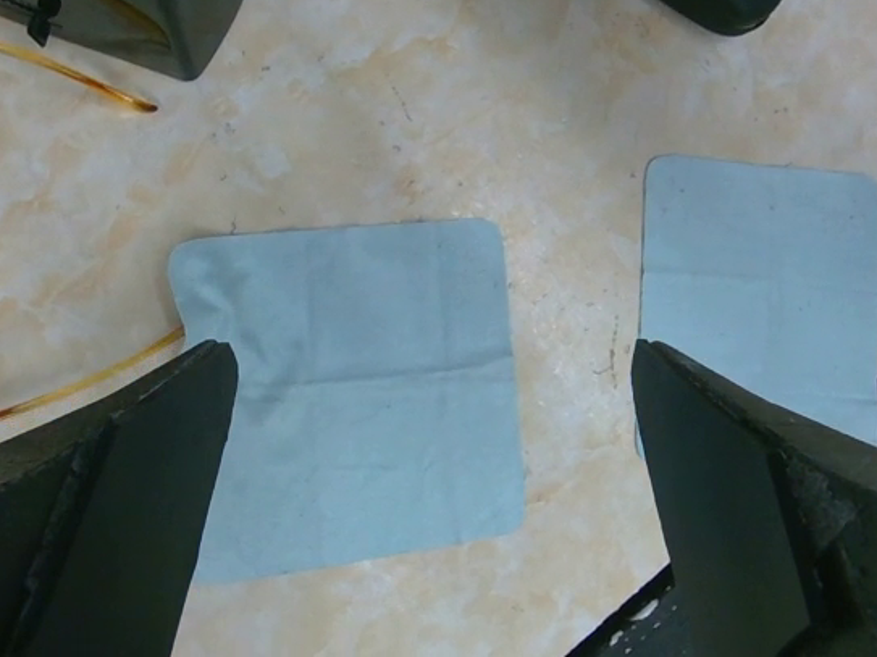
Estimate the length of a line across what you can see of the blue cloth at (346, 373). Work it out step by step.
Physical span ≈ 13.4 cm
Opposite edges: (334, 230), (362, 560)
Apparent span = √((362 - 334)² + (560 - 230)²) = 331 px
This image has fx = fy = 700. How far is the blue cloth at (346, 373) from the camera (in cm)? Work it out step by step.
Depth = focal length × physical span / apparent span = 700 × 13.4 / 331 = 28.3 cm
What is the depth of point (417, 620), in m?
0.286
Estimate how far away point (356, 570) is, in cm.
28.0
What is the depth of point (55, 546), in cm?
7.9
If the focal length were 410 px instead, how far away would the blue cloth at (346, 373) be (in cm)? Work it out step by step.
Depth = focal length × physical span / apparent span = 410 × 13.4 / 331 = 16.6 cm
